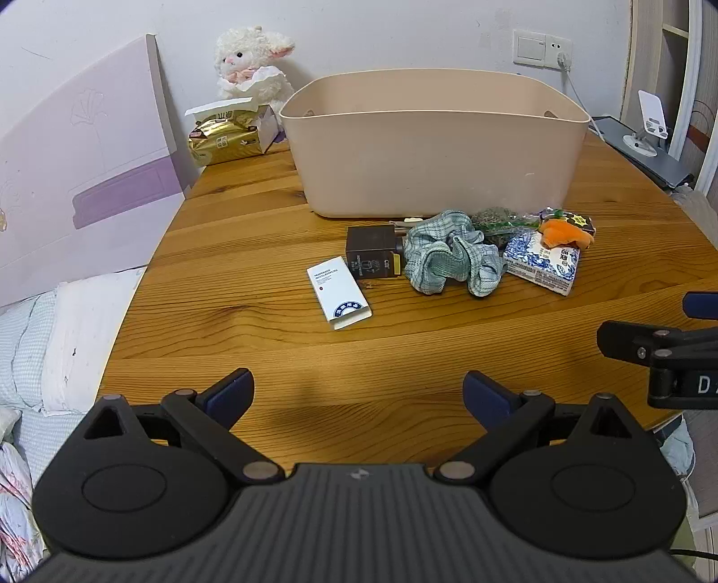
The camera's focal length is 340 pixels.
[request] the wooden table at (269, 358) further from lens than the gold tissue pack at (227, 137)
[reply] No
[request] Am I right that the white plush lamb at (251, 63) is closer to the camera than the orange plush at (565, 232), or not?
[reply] No
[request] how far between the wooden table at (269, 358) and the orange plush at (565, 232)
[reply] Roughly 25.9cm
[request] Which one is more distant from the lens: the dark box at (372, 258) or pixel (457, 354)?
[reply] The dark box at (372, 258)
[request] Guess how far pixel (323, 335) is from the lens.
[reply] Roughly 24.9cm
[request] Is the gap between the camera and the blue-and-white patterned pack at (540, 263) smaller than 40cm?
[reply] Yes
